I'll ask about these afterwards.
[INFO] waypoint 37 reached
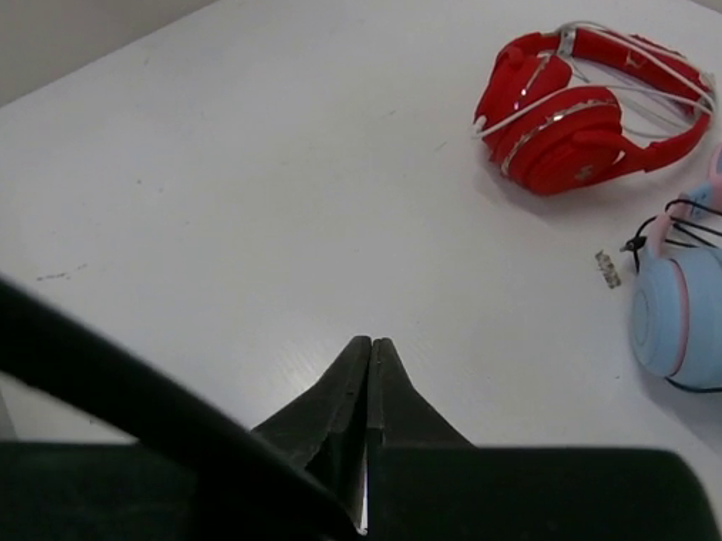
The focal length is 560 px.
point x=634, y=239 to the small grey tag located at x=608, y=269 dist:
2.7 cm
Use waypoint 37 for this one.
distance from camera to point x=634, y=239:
36.7 cm
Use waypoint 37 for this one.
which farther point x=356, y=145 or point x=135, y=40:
Point x=135, y=40
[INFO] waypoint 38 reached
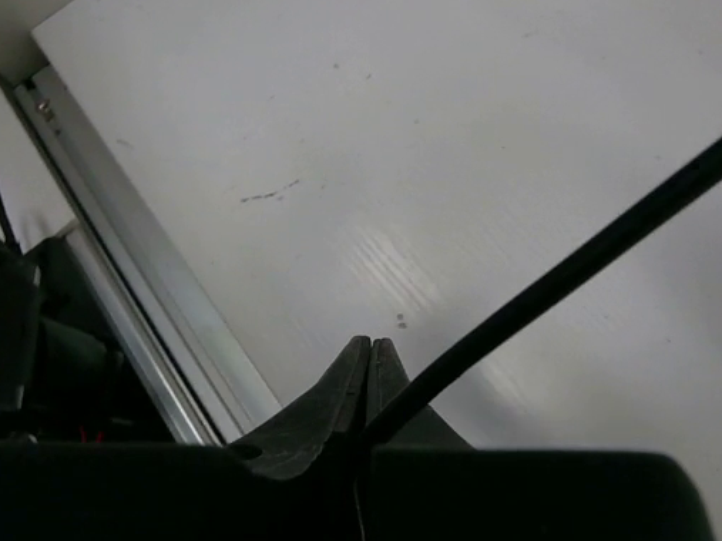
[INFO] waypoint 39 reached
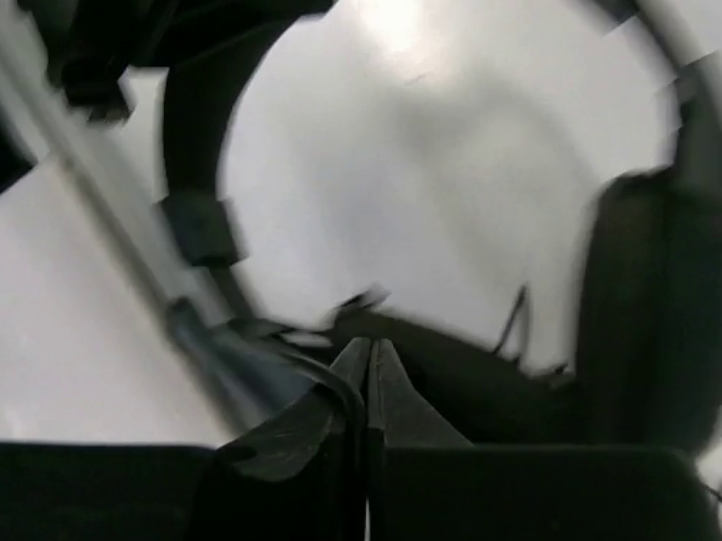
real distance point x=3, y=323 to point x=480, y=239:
33.3 cm
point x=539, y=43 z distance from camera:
32.6 cm
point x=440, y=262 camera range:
34.8 cm
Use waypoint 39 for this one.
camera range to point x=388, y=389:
10.4 cm
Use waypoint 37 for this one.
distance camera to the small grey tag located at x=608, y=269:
38.0 cm
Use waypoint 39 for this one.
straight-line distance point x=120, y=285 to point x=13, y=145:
12.0 cm
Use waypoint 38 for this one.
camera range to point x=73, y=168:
42.6 cm
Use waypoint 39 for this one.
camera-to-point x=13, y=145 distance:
39.1 cm
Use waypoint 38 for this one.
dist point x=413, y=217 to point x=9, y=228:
25.7 cm
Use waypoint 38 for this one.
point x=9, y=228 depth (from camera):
36.5 cm
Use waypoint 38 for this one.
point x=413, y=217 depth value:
33.9 cm
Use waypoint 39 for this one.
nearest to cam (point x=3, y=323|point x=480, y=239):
Point x=480, y=239
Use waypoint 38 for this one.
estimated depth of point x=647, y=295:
29.4 cm
